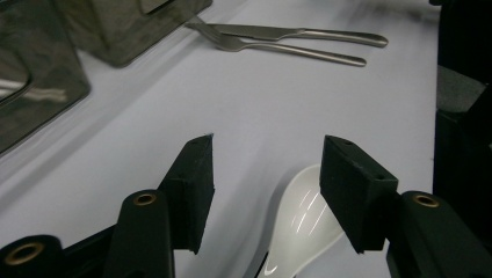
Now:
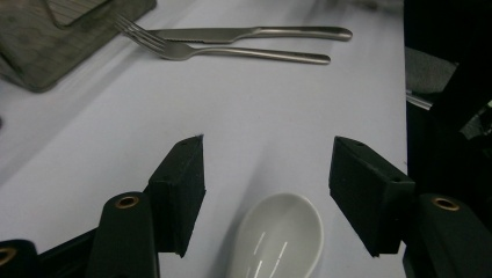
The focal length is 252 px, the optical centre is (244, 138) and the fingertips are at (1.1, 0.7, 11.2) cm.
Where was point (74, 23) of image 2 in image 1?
[153, 12]
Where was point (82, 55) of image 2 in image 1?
[152, 40]
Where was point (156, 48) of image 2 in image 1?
[212, 39]
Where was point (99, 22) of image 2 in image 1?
[168, 13]
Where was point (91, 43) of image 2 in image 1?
[159, 30]
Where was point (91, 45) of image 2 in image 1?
[159, 32]
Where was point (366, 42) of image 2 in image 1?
[402, 49]
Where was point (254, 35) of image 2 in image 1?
[299, 35]
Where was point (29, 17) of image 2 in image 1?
[125, 5]
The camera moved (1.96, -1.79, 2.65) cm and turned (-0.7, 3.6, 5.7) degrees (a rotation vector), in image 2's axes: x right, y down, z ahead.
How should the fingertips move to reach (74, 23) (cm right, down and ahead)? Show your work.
Same point in image 1: (153, 12)
Lens distortion: small
Corrected for the turn = (153, 12) rotated by (0.7, -3.6, -5.7) degrees = (121, 15)
Shift in x = 121 − 74 = 47 px
Pixels from centre = 121 − 244 = -123 px
Depth = (focal length × move right − pixels from centre × move ahead) ÷ shift = (252 × 1.96 − (-123) × 2.65) ÷ 47 = (493.92 − (-325.95)) ÷ 47 = 819.87 ÷ 47 = 17.4 cm
Right of the camera ≈ -11.9 cm
Down from the camera ≈ -8.0 cm
From the fingertips = (right, down, depth) − fingertips = (-11.9, -8.0, 17.4) − (1.1, 0.7, 11.2) = (-13.0, -8.7, 6.2) cm
Is that point where the fingertips would close? no
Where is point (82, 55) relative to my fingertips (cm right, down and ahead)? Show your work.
Same point in image 1: (152, 40)
Lens distortion: small
Corrected for the turn = (152, 40) rotated by (0.7, -3.6, -5.7) degrees = (123, 45)
Shift in x = 123 − 82 = 41 px
Pixels from centre = 123 − 244 = -121 px
Depth = (focal length × move right − pixels from centre × move ahead) ÷ shift = (252 × 1.96 − (-121) × 2.65) ÷ 41 = (493.92 − (-320.65)) ÷ 41 = 814.57 ÷ 41 = 19.9 cm
Right of the camera ≈ -12.9 cm
Down from the camera ≈ -6.7 cm
From the fingertips = (right, down, depth) − fingertips = (-12.9, -6.7, 19.9) − (1.1, 0.7, 11.2) = (-14.0, -7.4, 8.7) cm
Is that point where the fingertips would close? no
